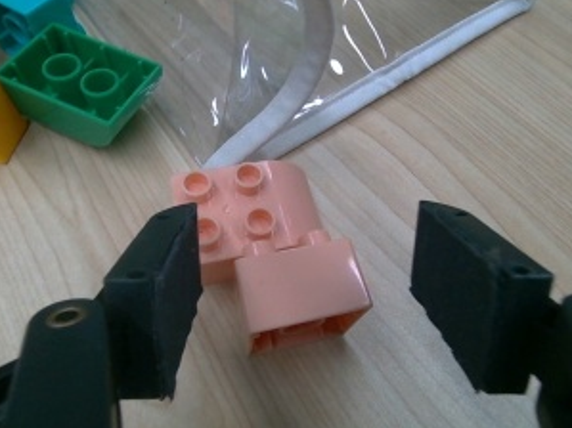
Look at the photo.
If the box drawn around the green block seen at [83, 83] is expanded until it covers the pink blocks too, which vertical edge of the box stays where it was, the right or left one?

Left.

Sorting the green block seen at [83, 83] and the pink blocks by pixel row counted from the top, smallest first, which ends up first in the list: the green block seen at [83, 83] or the pink blocks?

The green block.

If the pink blocks and the green block seen at [83, 83] were packed into a tray keeping their left-to-right order from the photo, which end would the pink blocks go in, right or left?

Right.

